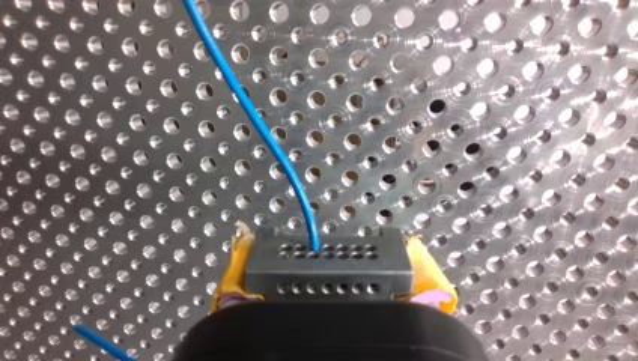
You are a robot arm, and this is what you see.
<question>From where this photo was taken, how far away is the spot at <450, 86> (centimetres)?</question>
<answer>21.8cm.</answer>
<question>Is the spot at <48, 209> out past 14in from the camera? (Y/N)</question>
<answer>N.</answer>
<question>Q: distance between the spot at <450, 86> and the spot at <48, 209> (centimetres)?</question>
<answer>24.9cm.</answer>
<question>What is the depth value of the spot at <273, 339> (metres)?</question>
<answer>0.081m.</answer>
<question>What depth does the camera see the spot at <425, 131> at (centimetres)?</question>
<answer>22.7cm.</answer>
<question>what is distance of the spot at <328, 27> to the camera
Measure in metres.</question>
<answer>0.219m.</answer>
